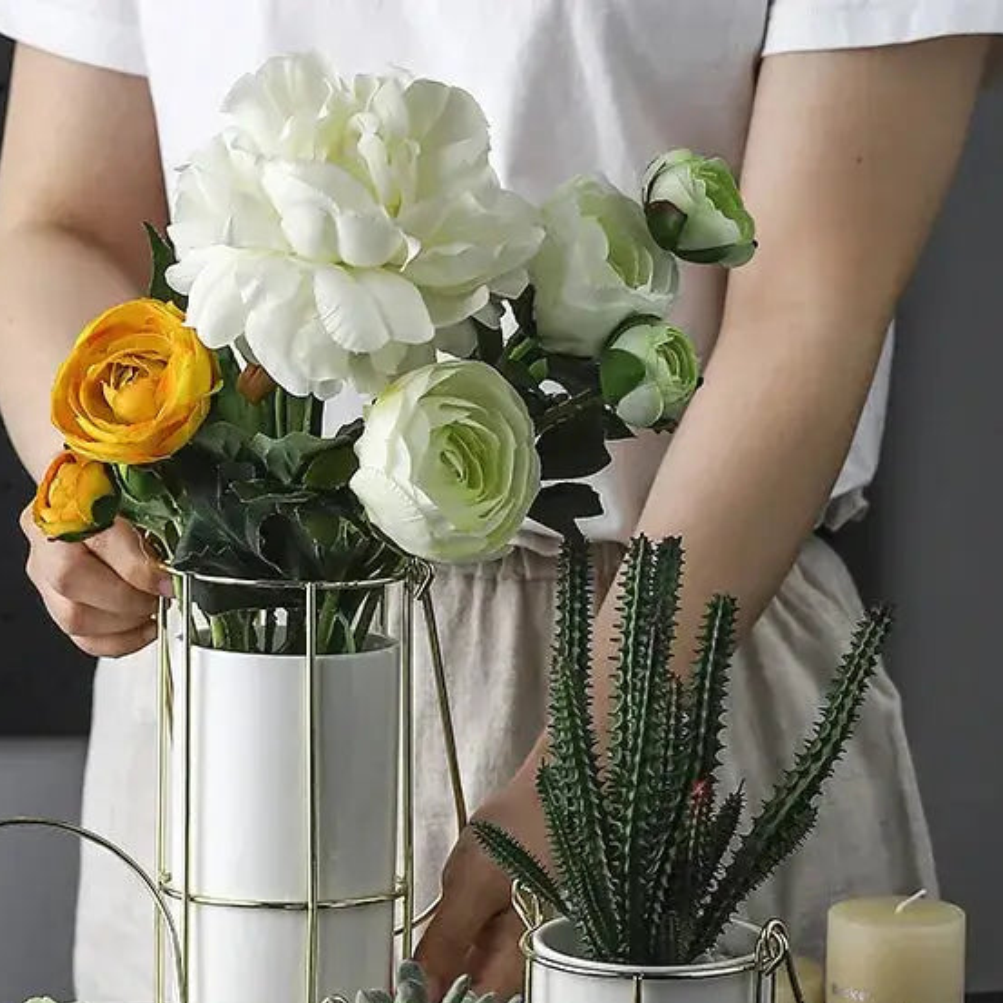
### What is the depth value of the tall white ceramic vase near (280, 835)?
118.3 centimetres.

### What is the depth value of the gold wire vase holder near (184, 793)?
119.9 centimetres.

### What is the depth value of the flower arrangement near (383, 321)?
107.7 centimetres.

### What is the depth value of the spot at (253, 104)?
108.3 centimetres.

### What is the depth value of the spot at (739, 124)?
154.0 centimetres.

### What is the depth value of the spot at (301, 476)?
113.3 centimetres.

